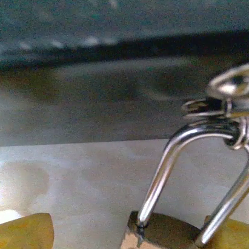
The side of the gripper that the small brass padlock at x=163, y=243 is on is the right.
